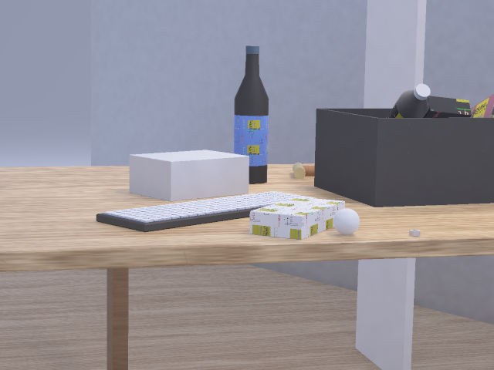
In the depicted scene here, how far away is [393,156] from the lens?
1.94 m

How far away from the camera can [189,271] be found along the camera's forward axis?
18.502ft

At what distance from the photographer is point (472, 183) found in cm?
200.6

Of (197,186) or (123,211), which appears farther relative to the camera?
(197,186)

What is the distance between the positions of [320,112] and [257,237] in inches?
24.94

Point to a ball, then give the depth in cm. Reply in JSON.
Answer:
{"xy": [346, 221], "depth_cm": 162.6}

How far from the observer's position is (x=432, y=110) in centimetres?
207.0

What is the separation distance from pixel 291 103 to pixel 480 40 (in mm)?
1230

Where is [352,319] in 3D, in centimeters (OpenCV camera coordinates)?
(48.6, 62.2, 470.6)

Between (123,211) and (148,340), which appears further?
(148,340)

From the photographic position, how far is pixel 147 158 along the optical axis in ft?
6.61

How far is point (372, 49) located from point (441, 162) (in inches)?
82.38

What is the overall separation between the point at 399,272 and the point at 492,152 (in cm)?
181.0

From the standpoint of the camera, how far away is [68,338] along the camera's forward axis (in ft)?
14.18

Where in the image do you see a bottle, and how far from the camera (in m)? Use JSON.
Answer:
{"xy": [252, 119], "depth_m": 2.223}

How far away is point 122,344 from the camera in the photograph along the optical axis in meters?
3.44

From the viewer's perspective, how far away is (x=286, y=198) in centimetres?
192.0

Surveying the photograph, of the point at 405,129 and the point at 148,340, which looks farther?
the point at 148,340

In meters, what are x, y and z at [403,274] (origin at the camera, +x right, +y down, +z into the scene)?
(0.574, 0.327, 3.742)
